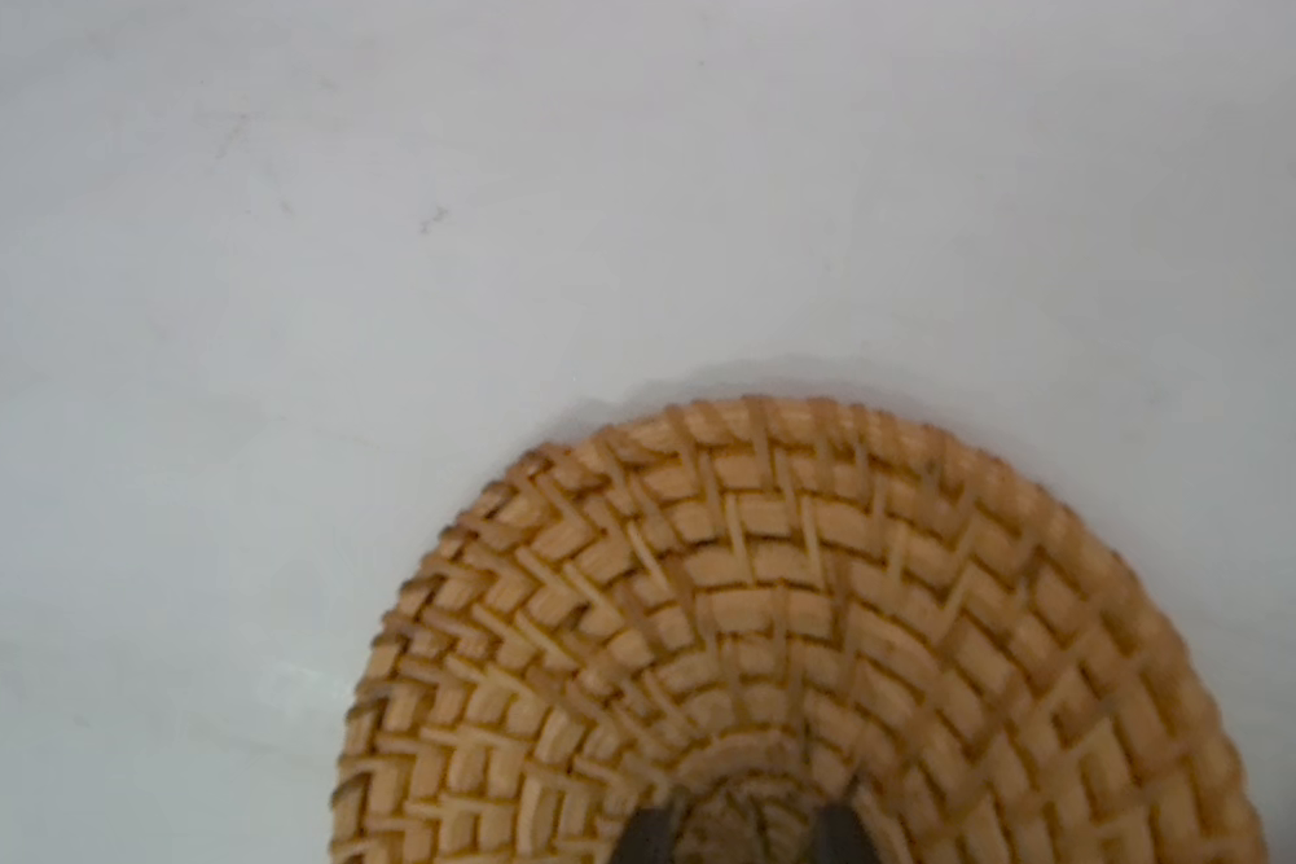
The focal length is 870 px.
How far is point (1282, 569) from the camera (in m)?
0.092
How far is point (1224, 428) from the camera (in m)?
0.094
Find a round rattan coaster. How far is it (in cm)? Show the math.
Position in the image: (746, 602)
Edges: (337, 794), (1243, 794)
Size in the image = 1243 - 337 = 906 px
Real size ~ 9.6 cm
Depth = focal length * real size / size in the image = 870 * 9.6 / 906 = 9.2 cm
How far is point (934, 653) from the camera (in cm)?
8.8
